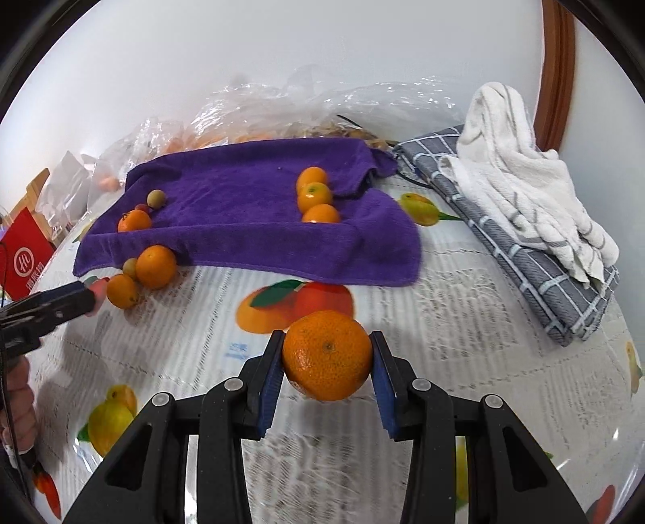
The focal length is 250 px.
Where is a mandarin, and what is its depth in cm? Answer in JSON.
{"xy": [326, 354], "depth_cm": 9.3}
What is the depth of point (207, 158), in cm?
32.2
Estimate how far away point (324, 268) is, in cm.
17.9
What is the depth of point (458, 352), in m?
0.141
